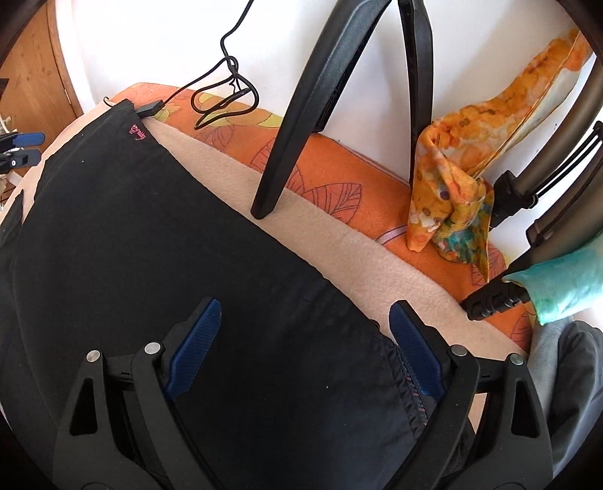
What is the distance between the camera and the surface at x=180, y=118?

The distance between the lens and the surface at x=180, y=118 is 22.3 cm.

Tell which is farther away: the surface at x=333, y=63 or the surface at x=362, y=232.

For the surface at x=333, y=63 versus the surface at x=362, y=232, the deeper object is the surface at x=362, y=232.

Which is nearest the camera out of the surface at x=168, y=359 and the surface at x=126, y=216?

Looking at the surface at x=168, y=359 and the surface at x=126, y=216, the camera sits closer to the surface at x=168, y=359.

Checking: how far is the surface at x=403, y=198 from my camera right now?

The distance between the camera and the surface at x=403, y=198 comes out to 17.7 cm.

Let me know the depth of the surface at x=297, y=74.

The depth at the surface at x=297, y=74 is 17.2 cm.

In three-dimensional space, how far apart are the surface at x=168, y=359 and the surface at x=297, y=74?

Measured point to point, the surface at x=168, y=359 and the surface at x=297, y=74 are 22.3 cm apart.

